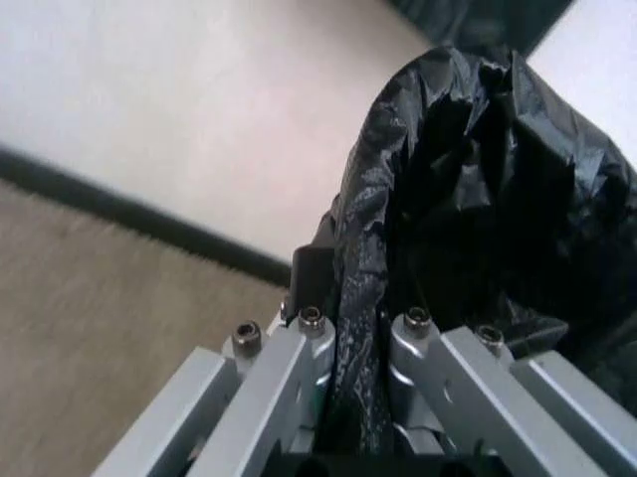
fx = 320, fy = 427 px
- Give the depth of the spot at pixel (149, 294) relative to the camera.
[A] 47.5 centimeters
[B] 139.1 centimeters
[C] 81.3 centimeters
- [A]
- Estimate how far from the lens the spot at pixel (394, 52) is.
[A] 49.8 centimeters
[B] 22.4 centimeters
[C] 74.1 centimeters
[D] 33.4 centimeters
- [D]
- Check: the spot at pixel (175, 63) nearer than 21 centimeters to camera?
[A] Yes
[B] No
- [B]
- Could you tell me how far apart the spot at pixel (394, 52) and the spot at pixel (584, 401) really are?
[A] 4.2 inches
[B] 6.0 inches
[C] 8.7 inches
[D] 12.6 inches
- [D]
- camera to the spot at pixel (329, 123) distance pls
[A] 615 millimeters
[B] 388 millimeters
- [B]
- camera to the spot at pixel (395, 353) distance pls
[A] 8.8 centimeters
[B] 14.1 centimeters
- [A]
